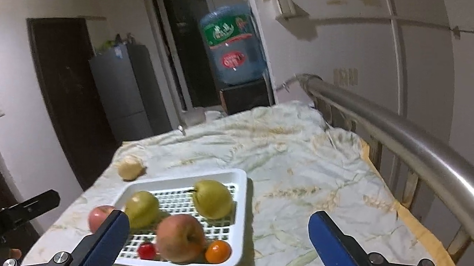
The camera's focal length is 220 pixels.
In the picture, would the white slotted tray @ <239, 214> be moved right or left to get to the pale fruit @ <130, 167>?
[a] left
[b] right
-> [a] left
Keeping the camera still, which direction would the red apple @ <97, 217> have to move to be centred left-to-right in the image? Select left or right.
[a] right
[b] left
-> [a] right
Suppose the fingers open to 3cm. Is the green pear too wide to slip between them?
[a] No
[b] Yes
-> [b] Yes
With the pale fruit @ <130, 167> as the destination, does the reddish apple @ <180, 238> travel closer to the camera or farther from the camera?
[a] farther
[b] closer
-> [a] farther
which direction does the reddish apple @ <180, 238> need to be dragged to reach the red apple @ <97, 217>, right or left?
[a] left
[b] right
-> [a] left
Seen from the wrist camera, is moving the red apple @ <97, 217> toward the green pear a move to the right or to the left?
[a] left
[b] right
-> [b] right
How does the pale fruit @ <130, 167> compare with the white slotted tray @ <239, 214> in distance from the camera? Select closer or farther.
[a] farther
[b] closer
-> [a] farther
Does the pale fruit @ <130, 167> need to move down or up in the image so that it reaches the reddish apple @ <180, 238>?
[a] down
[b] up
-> [a] down
